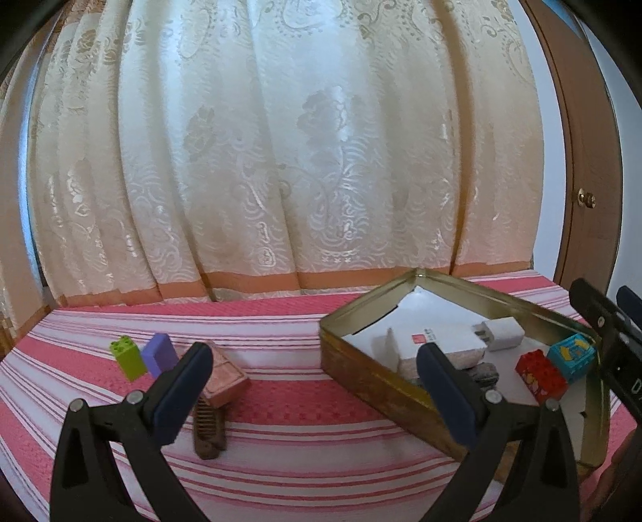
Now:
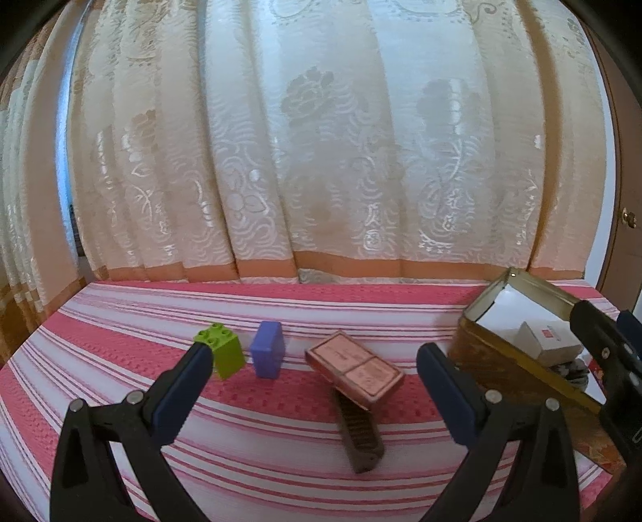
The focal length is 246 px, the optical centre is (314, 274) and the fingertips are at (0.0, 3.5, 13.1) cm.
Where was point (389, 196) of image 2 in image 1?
[271, 215]
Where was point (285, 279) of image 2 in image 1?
[197, 299]
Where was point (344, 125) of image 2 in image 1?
[225, 155]
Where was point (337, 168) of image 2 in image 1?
[224, 195]
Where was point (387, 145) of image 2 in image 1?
[263, 167]
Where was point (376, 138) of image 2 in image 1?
[251, 162]
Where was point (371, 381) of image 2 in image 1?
[216, 382]
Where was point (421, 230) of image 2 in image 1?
[313, 242]
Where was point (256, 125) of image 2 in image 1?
[157, 167]
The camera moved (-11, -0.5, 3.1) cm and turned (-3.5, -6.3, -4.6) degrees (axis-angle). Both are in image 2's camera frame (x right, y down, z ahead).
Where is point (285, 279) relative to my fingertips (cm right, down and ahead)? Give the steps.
In image 1: (197, 299)
Lens distortion: too large to triangulate
Estimated depth ≈ 36.3 cm
Right of the camera = (x − centre x) × depth / focal length = (285 − 314) × 36.3 / 246 = -4.3 cm
Down from the camera = (y − centre y) × depth / focal length = (279 − 274) × 36.3 / 246 = 0.7 cm
Offset = (right, down, depth) − fingertips = (-4.3, 0.7, 36.3) − (0.0, 3.5, 13.1) = (-4.3, -2.8, 23.2) cm
Is that point where the fingertips would close? no
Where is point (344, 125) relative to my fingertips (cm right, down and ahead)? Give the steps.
In image 1: (225, 155)
Lens distortion: too large to triangulate
Estimated depth ≈ 25.4 cm
Right of the camera ≈ 3.7 cm
Down from the camera ≈ -18.0 cm
Offset = (right, down, depth) − fingertips = (3.7, -18.0, 25.4) − (0.0, 3.5, 13.1) = (3.7, -21.5, 12.3) cm
Is that point where the fingertips would close? no
